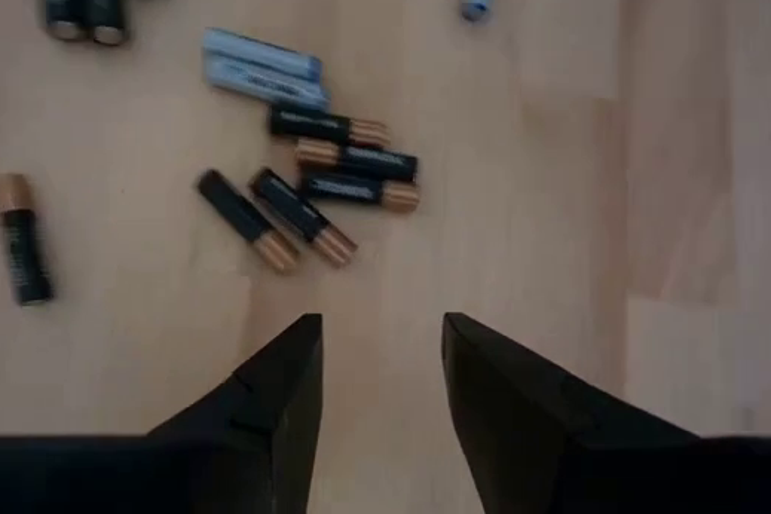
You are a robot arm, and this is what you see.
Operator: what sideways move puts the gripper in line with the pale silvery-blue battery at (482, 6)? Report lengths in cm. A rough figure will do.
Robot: 5 centimetres right, approximately.
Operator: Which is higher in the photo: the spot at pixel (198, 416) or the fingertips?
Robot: The fingertips are higher in the photo.
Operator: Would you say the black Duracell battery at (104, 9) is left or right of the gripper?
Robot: Left for the black Duracell battery at (104, 9).
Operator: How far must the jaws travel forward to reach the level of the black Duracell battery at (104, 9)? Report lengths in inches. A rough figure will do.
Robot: Still 3 inches.
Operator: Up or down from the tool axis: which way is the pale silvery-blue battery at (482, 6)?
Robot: To aim directly at the pale silvery-blue battery at (482, 6), the end effector must shift, in its own frame, up.
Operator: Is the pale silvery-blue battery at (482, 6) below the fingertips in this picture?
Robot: No.
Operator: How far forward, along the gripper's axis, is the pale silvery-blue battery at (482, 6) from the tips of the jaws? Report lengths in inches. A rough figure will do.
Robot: The pale silvery-blue battery at (482, 6) is 4 inches ahead.
